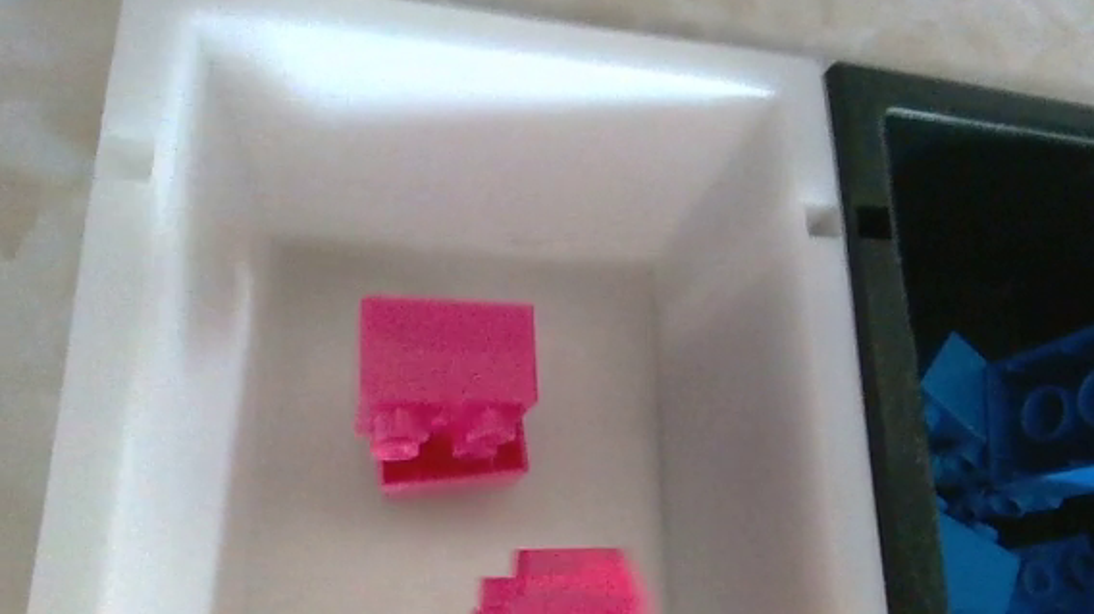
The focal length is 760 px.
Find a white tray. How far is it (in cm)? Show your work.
Pixel: (174, 410)
Edges: (64, 381), (871, 501)
Apparent size = sqrt((871 - 64)^2 + (501 - 381)^2) = 816 px
Actual size: about 12.1 cm
Distance from the camera = focal length * actual size / apparent size = 760 * 12.1 / 816 = 11.3 cm
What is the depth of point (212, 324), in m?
0.13
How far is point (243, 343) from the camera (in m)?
0.16
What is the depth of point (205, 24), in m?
0.12
